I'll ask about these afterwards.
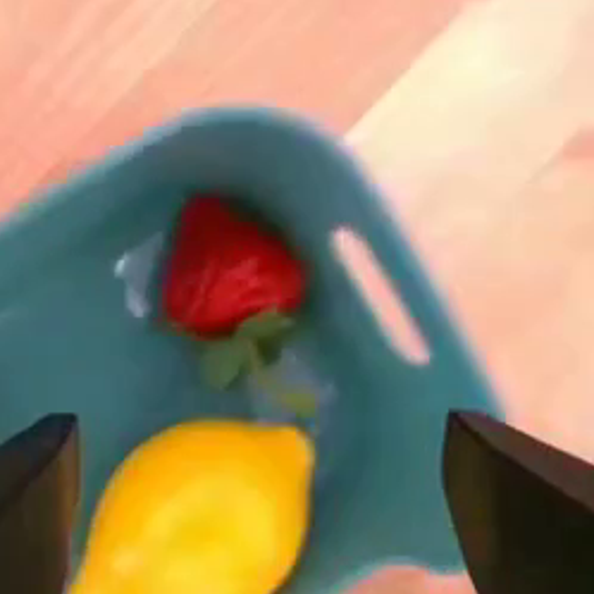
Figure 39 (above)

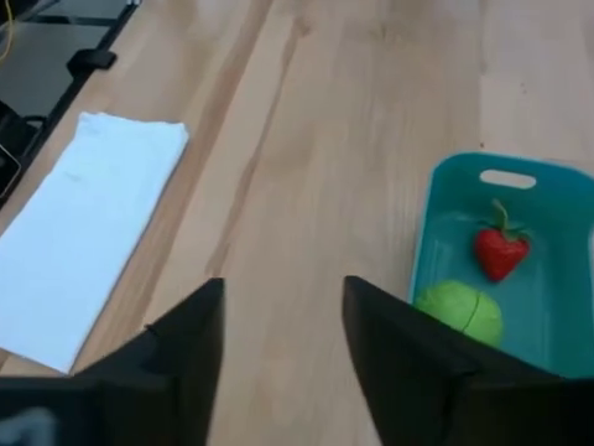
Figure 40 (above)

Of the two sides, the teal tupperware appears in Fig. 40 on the right.
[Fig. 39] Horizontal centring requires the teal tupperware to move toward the right.
